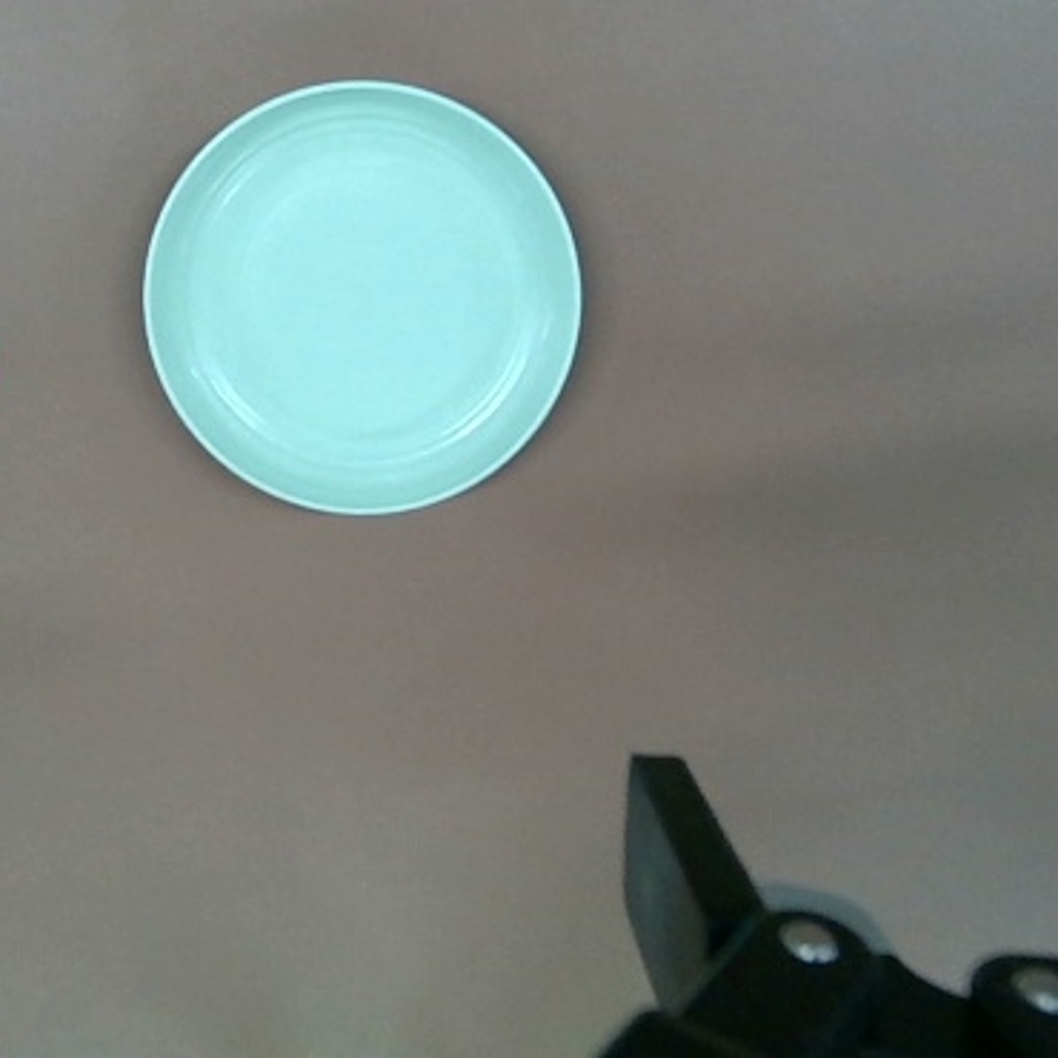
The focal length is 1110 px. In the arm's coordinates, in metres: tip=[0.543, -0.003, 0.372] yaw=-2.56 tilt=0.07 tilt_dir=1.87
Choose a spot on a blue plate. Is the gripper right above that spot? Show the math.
Blue plate: pixel (361, 287)
Spot straight below the gripper: (370, 355)
Offset right in the picture ≈ -0.003 m
Offset up in the picture ≈ 0.033 m
Picture right, in the arm's axes = (cos(yaw), sin(yaw)) = (cos(-2.56), sin(-2.56)) = (-0.836, -0.549)
Picture up, in the arm's axes = (-sin(yaw), cos(yaw)) = (0.549, -0.836)
Move = offset right × picture right + offset up × picture up = -0.003 × (-0.836, -0.549) + 0.033 × (0.549, -0.836) = (0.021, -0.026) m
Goal = tip + move = (0.543, -0.003) + (0.021, -0.026) = (0.564, -0.029) m
Distance to move = √(0.021² + (-0.026)²) = 0.033 m
Lined up (within 0.02 m)? 0.033 ≥ 0.02, so no
